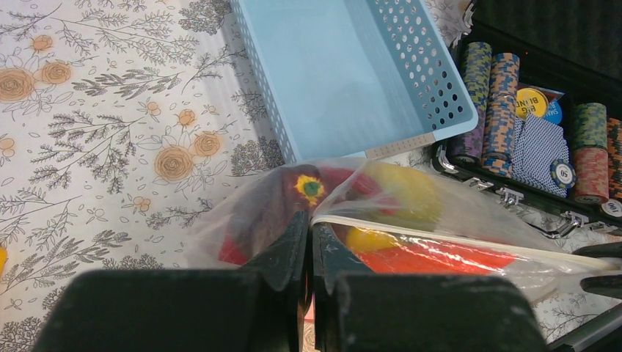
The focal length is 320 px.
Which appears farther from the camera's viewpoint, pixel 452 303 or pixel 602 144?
pixel 602 144

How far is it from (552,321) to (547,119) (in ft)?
0.902

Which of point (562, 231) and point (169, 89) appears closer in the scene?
point (169, 89)

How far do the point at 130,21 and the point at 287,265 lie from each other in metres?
0.413

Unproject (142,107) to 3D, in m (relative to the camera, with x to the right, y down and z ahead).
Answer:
(-0.189, -0.080, 0.348)

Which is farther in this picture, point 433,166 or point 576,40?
point 576,40

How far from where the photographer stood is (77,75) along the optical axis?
0.342 m

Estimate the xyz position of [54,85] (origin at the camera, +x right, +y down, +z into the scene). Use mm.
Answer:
(-276, -101, 334)

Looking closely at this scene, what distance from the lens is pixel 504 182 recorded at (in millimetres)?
379

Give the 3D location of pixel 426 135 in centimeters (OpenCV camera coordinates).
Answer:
(11.5, -4.4, 31.7)

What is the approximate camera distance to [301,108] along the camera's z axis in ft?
1.271

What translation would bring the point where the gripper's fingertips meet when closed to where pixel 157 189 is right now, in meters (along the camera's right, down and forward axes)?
(-0.161, -0.008, 0.180)

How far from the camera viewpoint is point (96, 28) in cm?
36.0

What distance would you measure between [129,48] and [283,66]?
179 mm

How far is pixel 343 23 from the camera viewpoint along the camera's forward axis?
0.435 metres

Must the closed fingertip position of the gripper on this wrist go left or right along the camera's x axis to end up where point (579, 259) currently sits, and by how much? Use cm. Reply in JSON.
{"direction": "right", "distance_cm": 13.2}

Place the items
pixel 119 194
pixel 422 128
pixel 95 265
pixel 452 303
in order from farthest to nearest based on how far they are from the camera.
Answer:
pixel 422 128
pixel 119 194
pixel 95 265
pixel 452 303

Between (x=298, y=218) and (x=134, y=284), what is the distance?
101 mm

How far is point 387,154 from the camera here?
0.301m

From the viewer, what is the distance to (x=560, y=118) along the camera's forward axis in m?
0.462

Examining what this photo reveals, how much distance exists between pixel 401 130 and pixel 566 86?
0.893 feet

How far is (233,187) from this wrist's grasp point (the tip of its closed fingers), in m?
0.215

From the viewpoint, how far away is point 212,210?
0.323 m

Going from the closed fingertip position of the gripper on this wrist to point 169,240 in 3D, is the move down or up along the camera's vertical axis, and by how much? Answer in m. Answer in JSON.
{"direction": "down", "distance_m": 0.044}

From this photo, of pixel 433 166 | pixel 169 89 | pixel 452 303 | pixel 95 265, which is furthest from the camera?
pixel 433 166

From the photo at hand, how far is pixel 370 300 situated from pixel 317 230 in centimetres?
8.5

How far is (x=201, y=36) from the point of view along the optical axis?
38.6 centimetres
